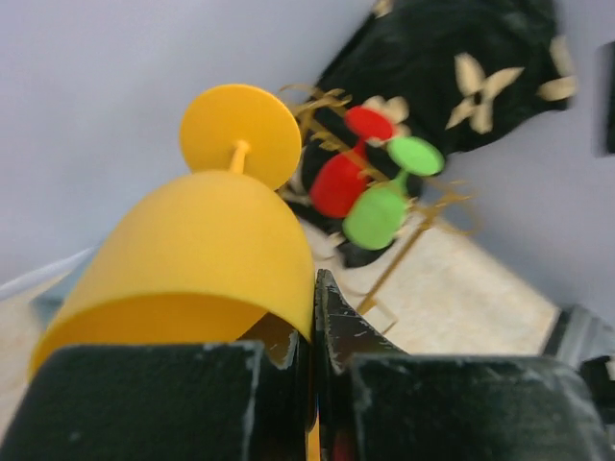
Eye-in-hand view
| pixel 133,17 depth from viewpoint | 0.455 m |
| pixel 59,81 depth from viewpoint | 0.441 m |
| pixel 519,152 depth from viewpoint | 0.846 m |
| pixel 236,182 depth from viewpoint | 0.128 m |
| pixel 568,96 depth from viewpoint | 0.705 m |
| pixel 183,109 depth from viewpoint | 0.609 m |
